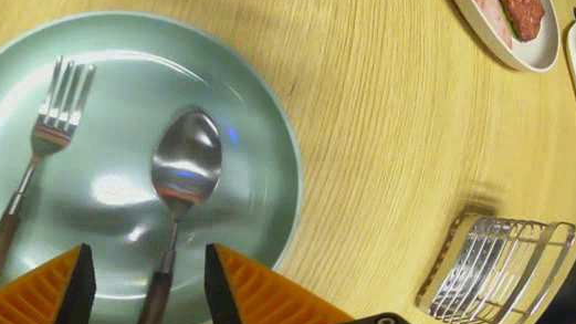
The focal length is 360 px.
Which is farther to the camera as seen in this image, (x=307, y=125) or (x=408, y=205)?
(x=408, y=205)

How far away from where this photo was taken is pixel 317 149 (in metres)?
0.241

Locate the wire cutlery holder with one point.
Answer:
(498, 272)

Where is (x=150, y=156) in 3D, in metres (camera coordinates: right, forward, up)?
(-0.077, 0.196, 0.003)

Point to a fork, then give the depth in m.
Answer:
(42, 146), 0.170 m

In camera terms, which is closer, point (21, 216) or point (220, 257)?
point (220, 257)

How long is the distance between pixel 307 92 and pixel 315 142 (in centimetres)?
3.7

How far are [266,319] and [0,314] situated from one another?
0.080 meters

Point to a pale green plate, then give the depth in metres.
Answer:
(241,135), 0.208 metres

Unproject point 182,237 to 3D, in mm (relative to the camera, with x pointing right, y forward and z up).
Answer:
(-58, 204, -52)

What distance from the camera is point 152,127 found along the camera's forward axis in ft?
0.639

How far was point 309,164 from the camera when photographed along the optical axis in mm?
238

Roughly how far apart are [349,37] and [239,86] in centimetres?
10.3

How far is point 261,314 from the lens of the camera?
0.344 feet

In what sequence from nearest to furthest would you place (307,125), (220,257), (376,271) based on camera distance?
1. (220,257)
2. (307,125)
3. (376,271)

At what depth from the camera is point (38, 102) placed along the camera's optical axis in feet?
0.552

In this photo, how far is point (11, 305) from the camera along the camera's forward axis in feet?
0.267

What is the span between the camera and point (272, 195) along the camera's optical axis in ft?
0.692

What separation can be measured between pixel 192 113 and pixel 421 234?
20.6 centimetres

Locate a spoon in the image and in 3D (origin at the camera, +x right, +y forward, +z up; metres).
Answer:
(177,190), at (-0.061, 0.196, -0.019)

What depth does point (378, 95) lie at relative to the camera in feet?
0.837
